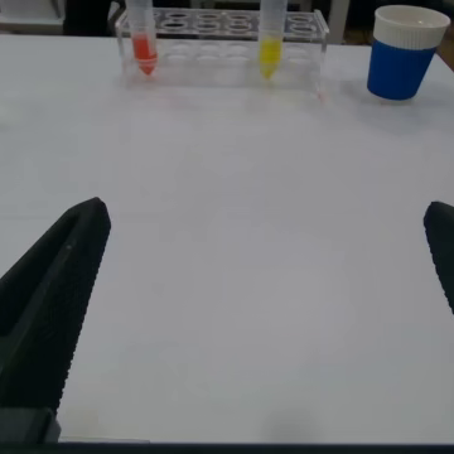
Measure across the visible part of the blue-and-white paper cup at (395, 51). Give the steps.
True span ≈ 6.3 cm
Edge pixels: (372, 49), (431, 56)
Span in pixels = sqrt((431 - 372)^2 + (56 - 49)^2) = 59 px
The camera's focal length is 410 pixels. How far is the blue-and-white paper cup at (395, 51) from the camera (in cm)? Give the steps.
Depth = focal length * true span / span in pixels = 410 * 6.3 / 59 = 43.8 cm
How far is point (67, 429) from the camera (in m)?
0.211
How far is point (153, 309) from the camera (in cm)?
26.6
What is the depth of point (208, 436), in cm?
21.1
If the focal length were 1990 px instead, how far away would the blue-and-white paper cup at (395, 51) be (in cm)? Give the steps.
Depth = focal length * true span / span in pixels = 1990 * 6.3 / 59 = 212.5 cm
